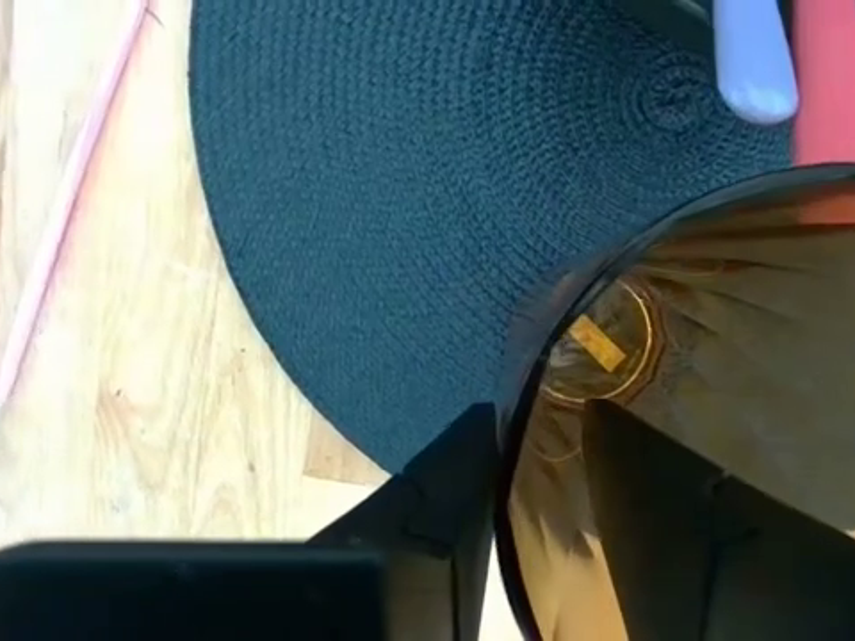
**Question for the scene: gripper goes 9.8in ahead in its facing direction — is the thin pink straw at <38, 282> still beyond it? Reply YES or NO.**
NO

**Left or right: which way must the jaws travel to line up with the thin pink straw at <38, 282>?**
left

